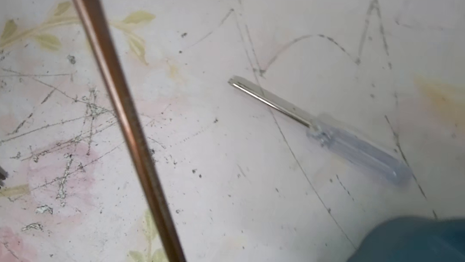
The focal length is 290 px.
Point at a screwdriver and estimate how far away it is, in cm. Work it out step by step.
Position in the image: (363, 153)
Edge pixels: (233, 76), (407, 180)
Span in the image = √((407 - 233)² + (180 - 76)²) = 203 px
Actual span ≈ 15.0 cm
Depth = focal length · actual span / span in the image = 290 · 15.0 / 203 = 21.4 cm
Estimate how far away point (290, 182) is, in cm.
22.9
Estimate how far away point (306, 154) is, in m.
0.23
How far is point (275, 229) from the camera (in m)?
0.23
